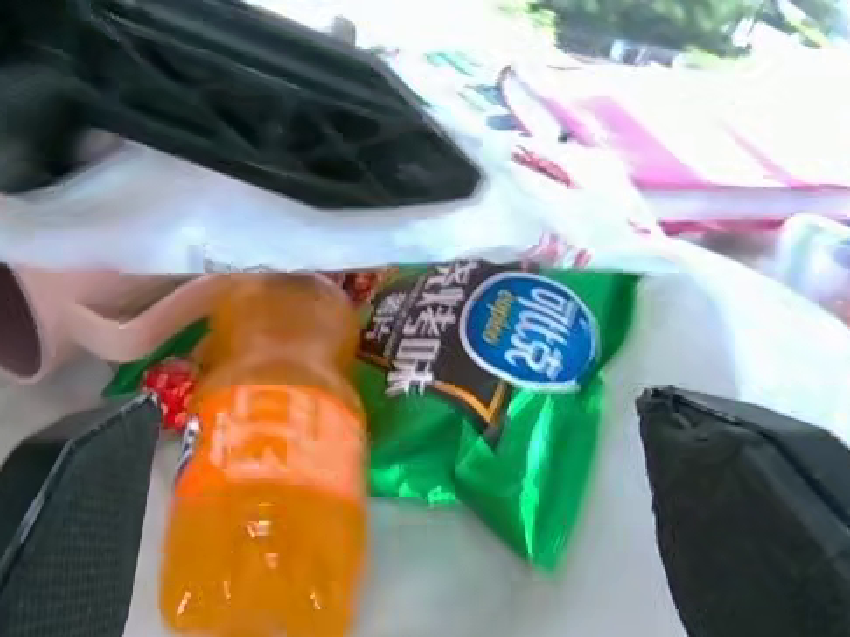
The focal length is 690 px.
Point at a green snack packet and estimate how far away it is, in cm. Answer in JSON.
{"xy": [511, 392], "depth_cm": 20.1}
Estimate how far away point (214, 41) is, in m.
0.116
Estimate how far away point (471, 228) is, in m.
0.133
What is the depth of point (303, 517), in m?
0.172
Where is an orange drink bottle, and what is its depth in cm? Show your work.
Location: (259, 469)
Endpoints: (186, 454), (366, 485)
Span in pixels = sqrt((366 - 186)^2 + (485 - 454)^2) = 183 px
Actual span: about 4.8 cm
Depth = focal length * actual span / span in pixels = 690 * 4.8 / 183 = 18.1 cm
